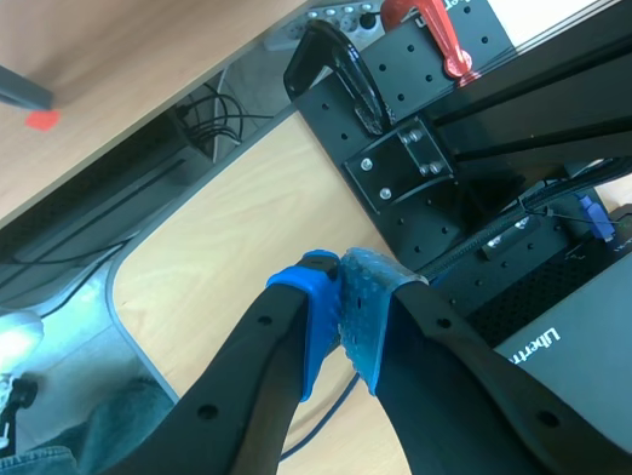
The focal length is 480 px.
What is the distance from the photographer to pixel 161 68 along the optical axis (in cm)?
41.5

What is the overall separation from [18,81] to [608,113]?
36.5 centimetres

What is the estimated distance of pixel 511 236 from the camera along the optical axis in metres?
0.436

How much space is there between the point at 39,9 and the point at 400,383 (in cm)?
44.8

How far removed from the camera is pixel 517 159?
28.4 centimetres

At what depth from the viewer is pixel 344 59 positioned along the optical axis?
1.280 feet

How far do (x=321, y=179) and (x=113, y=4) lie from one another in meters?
0.233

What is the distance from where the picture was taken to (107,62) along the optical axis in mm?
408

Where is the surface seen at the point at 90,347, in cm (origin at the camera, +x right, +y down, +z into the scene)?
(-56.1, 27.3, 114.9)

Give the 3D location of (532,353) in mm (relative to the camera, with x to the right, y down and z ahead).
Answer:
(166, 89, 369)

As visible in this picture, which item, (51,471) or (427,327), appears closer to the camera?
(427,327)

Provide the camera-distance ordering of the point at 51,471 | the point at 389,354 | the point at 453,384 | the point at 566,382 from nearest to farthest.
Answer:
the point at 453,384, the point at 389,354, the point at 566,382, the point at 51,471

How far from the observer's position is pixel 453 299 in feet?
1.442

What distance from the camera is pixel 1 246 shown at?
0.540m

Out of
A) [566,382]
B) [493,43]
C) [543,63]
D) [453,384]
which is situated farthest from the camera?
[493,43]

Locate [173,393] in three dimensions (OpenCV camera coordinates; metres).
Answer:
(-0.130, 0.142, 0.425)

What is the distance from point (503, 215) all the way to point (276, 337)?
1.040 ft

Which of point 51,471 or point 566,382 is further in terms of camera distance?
point 51,471

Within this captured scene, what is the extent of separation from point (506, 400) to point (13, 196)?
454mm

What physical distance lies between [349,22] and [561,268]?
89.1 centimetres

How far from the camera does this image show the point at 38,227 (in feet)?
1.788

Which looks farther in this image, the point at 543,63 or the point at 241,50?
the point at 241,50

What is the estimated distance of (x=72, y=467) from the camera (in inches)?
27.96
